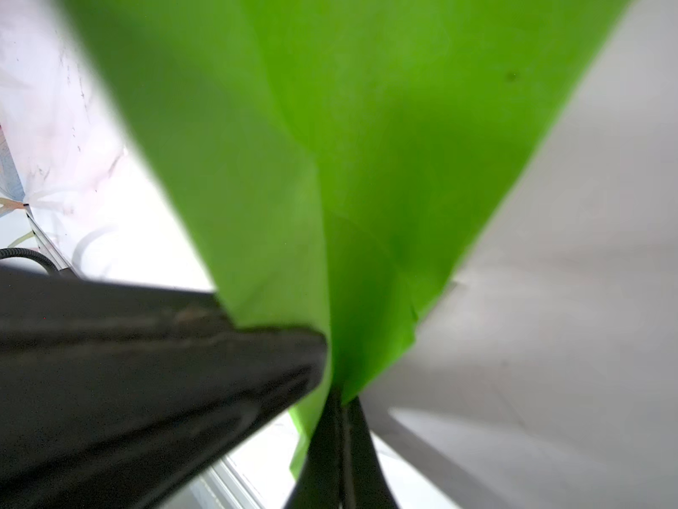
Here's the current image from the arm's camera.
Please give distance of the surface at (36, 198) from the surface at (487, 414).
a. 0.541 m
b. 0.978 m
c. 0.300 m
a.

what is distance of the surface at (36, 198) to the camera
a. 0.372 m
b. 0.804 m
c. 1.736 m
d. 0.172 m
a.

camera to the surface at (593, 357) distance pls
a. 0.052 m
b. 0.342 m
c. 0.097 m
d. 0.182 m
a.

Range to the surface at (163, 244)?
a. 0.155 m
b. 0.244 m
a.

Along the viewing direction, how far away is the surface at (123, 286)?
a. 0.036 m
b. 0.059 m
a.

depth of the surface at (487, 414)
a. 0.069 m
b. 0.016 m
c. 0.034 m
a.

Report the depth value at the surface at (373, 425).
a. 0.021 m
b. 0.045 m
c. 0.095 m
c.

